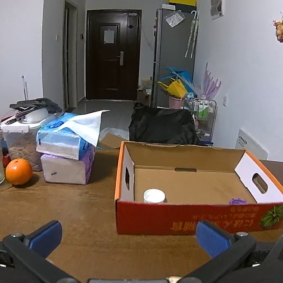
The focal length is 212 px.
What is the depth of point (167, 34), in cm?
241.5
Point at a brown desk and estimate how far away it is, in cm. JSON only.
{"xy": [74, 207], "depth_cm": 38.5}
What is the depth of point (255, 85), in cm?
118.8
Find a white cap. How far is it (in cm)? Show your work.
Location: (154, 196)
Edges: (143, 195), (165, 195)
Apparent size = 165 - 143 = 22 px
True size ≈ 4.3 cm
Depth = focal length * true size / apparent size = 212 * 4.3 / 22 = 41.4 cm
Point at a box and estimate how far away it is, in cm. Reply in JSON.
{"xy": [201, 190], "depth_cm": 45.2}
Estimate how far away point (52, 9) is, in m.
2.107
